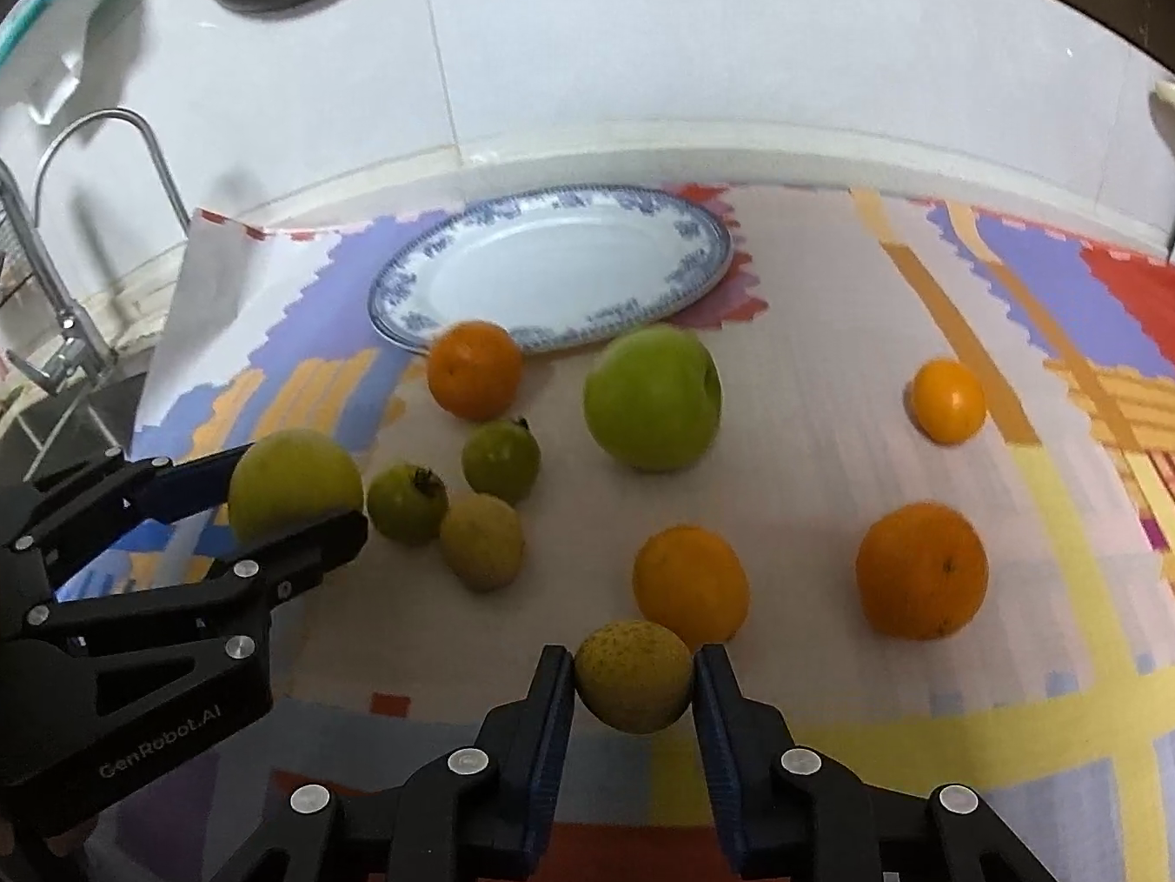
Prompt: Shooting from very close at one fixed distance, which of the green apple seen at (651, 397) or the small yellow fruit seen at (632, 664) would need more photos stitched together to cover all of it?
Response: the green apple

Prompt: With only leftward moves allowed in the camera's view, which of the large yellow-green fruit seen at (294, 477) or the small yellow fruit seen at (632, 664) should be moved to close the gap between them?
Response: the small yellow fruit

Prompt: If a person looks straight into the lens, is the small orange seen at (921, 563) on their left side relative to the small yellow fruit seen at (632, 664)?
Response: yes

Prompt: In a left-right mirrored copy of the photo, which side of the green apple seen at (651, 397) is the large yellow-green fruit seen at (294, 477) on, left or right?
Response: right

